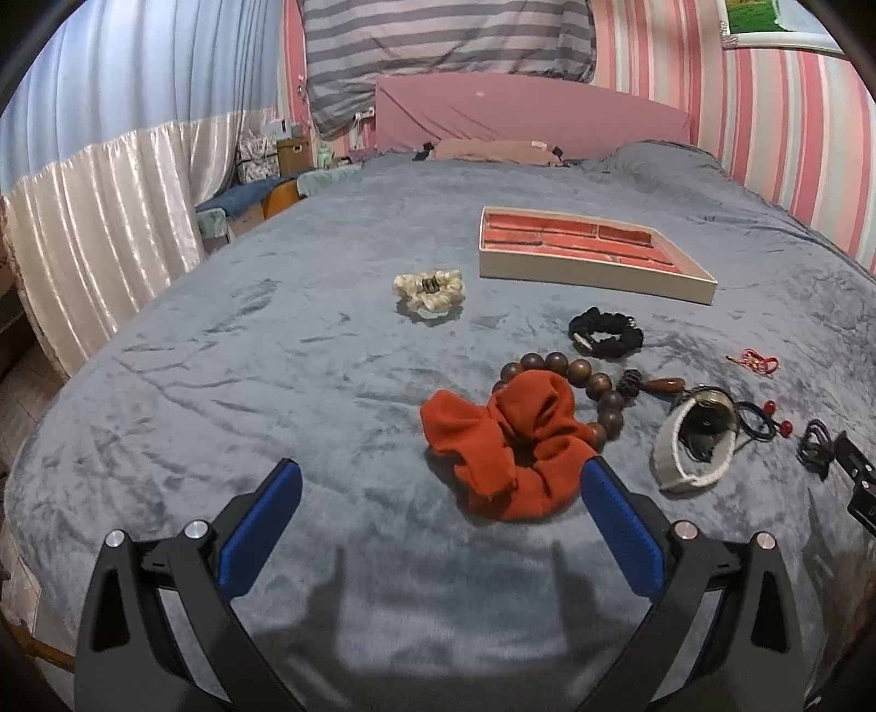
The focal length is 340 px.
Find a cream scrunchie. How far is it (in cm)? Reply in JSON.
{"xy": [409, 287], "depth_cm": 30.9}
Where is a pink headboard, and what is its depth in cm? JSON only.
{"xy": [585, 119], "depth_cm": 145.5}
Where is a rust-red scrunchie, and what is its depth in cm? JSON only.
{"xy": [534, 411], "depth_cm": 16.9}
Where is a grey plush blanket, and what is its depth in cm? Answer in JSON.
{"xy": [387, 599], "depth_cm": 13.0}
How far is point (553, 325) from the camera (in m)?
0.304
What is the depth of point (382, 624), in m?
0.120
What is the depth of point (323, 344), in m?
0.288
